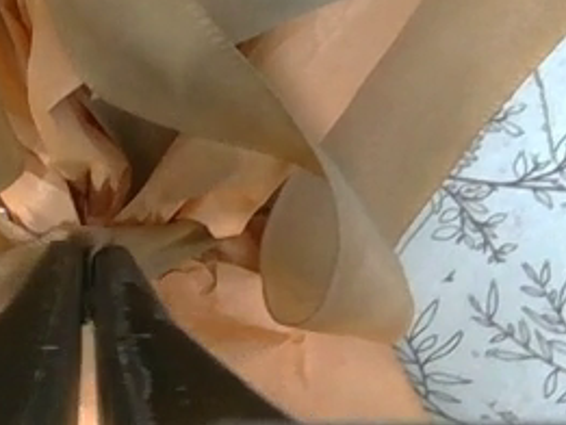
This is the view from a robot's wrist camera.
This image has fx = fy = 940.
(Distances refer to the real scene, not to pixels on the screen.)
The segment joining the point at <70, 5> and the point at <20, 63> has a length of 2.1 cm.
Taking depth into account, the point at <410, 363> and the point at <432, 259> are 2.3 cm apart.
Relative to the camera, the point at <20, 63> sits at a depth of 15.2 cm.
